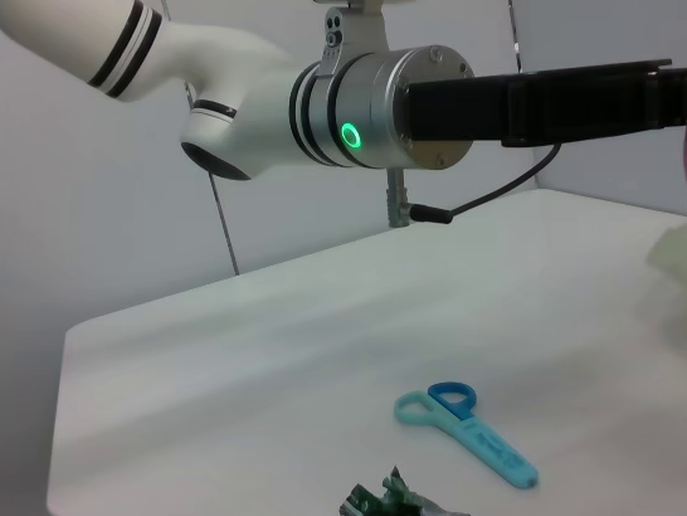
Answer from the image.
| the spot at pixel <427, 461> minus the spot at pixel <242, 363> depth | -0.200m. |
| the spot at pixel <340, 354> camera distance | 0.607m. |
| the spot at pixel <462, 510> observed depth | 0.384m. |
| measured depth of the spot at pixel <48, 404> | 0.880m. |
